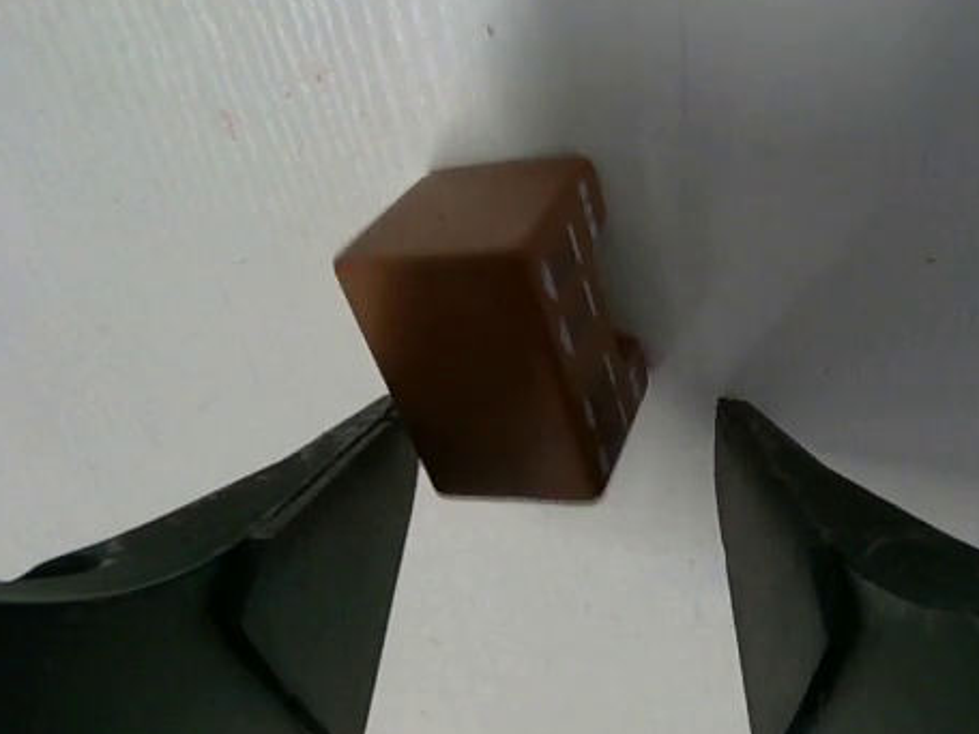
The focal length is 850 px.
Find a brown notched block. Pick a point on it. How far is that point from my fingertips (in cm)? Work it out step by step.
Where the fingertips would meet: pixel (563, 418), depth ≈ 14.9 cm
Brown notched block: pixel (512, 374), depth ≈ 11.4 cm
Forward = object depth − fingertip depth = 11.4 − 14.9 = -3.5 cm
Right of the fingertips ≈ -0.6 cm
Down from the fingertips ≈ -1.0 cm
Straight-line distance = √(forward² + right² + down²) = √((-3.5)² + (-0.6)² + (-1.0)²) = 3.7 cm
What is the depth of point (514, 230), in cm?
10.7
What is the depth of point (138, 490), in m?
0.216
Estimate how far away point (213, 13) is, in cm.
13.0
